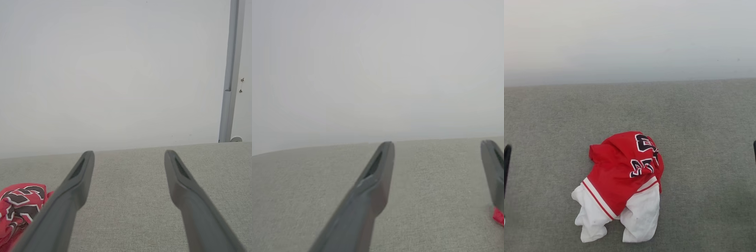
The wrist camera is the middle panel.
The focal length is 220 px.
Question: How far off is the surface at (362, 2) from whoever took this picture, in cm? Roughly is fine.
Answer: 48 centimetres

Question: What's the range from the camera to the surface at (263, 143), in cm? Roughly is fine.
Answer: 65 centimetres

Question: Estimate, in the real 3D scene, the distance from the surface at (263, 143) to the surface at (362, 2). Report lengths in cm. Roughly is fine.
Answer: 43 centimetres

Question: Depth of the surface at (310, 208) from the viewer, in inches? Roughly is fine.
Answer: 14 inches

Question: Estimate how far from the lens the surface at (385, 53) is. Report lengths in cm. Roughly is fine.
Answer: 53 centimetres

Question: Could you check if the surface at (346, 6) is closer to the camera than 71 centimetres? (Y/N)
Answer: Y

